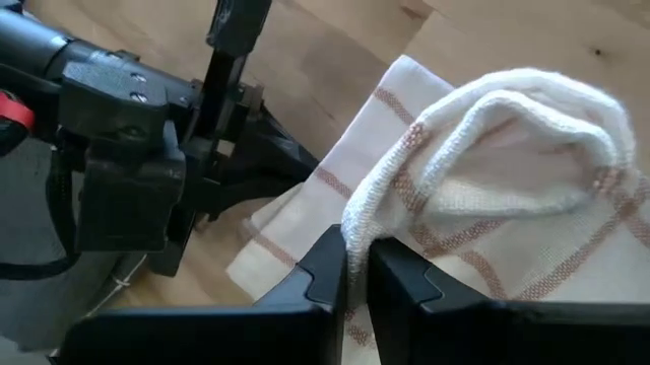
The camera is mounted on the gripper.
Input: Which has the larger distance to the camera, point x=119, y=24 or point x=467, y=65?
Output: point x=119, y=24
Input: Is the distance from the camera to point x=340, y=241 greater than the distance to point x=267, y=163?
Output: no
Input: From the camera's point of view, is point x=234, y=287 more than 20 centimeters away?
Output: yes
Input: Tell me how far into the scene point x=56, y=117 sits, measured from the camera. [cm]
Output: 14.8
